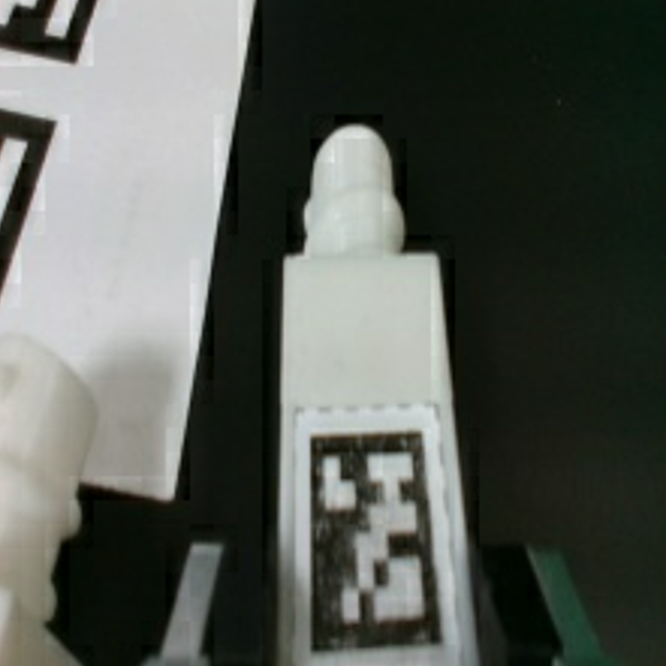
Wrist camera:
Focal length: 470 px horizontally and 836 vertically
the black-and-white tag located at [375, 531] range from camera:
0.074 m
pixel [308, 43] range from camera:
0.155 m
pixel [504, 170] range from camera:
0.142 m
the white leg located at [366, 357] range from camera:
0.084 m
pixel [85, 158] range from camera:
0.135 m
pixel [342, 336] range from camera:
0.085 m
